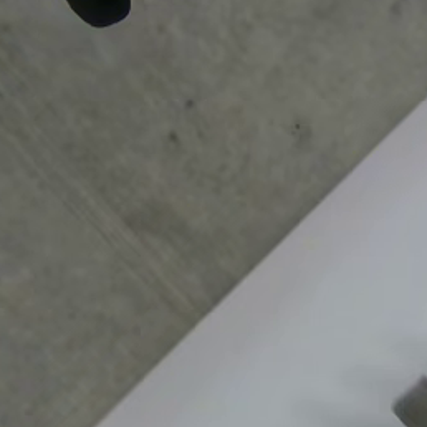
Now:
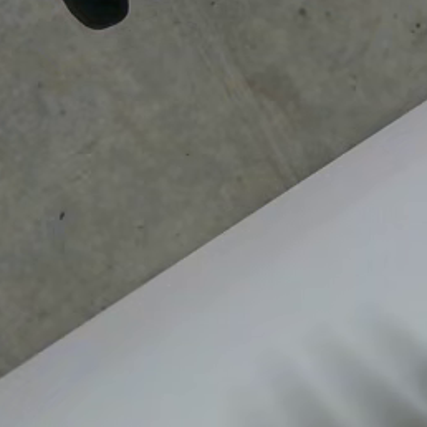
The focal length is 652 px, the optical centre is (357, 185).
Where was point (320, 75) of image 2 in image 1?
[204, 198]
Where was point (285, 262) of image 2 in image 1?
[193, 425]
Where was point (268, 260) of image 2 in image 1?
[175, 425]
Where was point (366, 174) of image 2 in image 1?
[270, 298]
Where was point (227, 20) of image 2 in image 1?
[91, 162]
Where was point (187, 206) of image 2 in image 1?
[81, 373]
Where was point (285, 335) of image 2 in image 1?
out of view
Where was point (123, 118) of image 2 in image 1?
out of view
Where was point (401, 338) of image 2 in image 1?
out of view
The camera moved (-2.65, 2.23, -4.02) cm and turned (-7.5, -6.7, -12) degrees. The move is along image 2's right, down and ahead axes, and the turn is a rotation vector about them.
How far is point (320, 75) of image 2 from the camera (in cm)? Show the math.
Match in image 1: (204, 198)
Lens distortion: small
Without the rotation = (204, 198) rotated by (7.5, 6.7, 12) degrees = (291, 90)
Disparity in x = 291 − 320 = -29 px
Pixels from centre = 291 − 357 = -66 px
Depth = (focal length × move right − pixels from centre × move ahead) / disparity = (652 × (-2.65) − (-66) × (-4.02)) / (-29) = (-1727.8 − 265.32) / (-29) = -1993.12 / (-29) = 68.7 cm
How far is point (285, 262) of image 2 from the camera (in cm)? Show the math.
Match in image 1: (193, 425)
Lens distortion: small
Without the rotation = (193, 425) rotated by (7.5, 6.7, 12) degrees = (241, 299)
Disparity in x = 241 − 285 = -44 px
Pixels from centre = 241 − 357 = -116 px
Depth = (focal length × move right − pixels from centre × move ahead) / disparity = (652 × (-2.65) − (-116) × (-4.02)) / (-44) = (-1727.8 − 466.32) / (-44) = -2194.12 / (-44) = 49.9 cm
